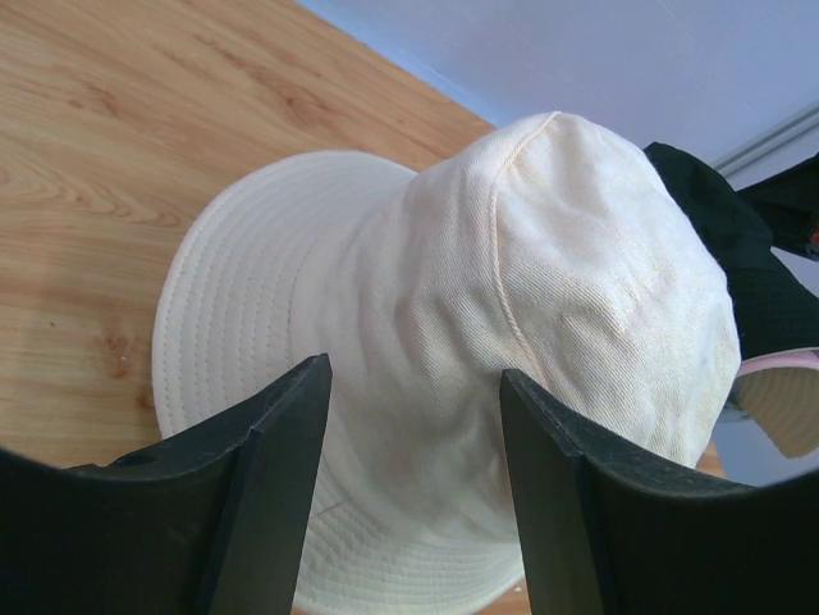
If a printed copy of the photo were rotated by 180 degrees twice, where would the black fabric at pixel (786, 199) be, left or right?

Right.

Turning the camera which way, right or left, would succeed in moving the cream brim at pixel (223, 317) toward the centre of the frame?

Left.

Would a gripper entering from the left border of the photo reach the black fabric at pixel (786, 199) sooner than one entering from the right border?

No.

